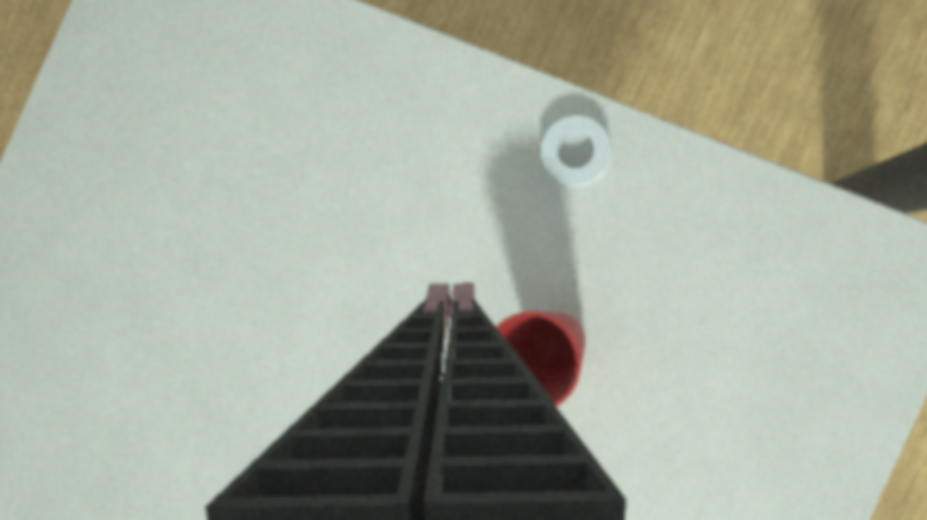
The distance from the fingertips to the roll of tape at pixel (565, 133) is thirty-eight centimetres.
The in-plane displacement between the gripper axis and the cup amounts to six centimetres to the right and twenty centimetres down.
To center point (580, 316) on the tool axis, the gripper moves nine centimetres to the right and eighteen centimetres down.
I need to move sideways to line up with point (413, 190), and the move is six centimetres to the left.
Distance from the claw tips to point (475, 110) is estimated at forty-two centimetres.
The forward offset of the cup from the gripper's fingertips along the tool axis is thirty-two centimetres.
